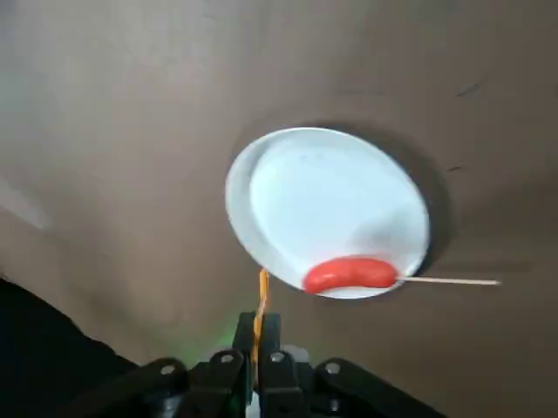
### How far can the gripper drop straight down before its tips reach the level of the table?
0.168 metres

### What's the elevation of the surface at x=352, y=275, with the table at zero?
0.026 metres

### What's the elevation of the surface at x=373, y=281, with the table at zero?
0.028 metres

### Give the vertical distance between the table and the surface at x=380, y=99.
0.000 metres

